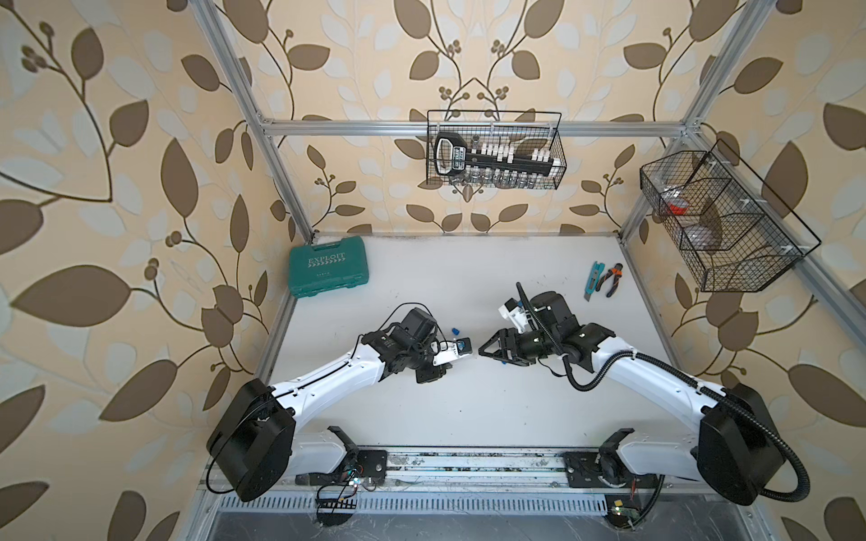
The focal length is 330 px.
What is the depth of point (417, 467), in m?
0.766
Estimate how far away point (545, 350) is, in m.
0.687
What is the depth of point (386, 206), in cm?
117.3
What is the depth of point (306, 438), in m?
0.560
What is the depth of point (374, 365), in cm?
56.1
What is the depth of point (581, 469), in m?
0.748
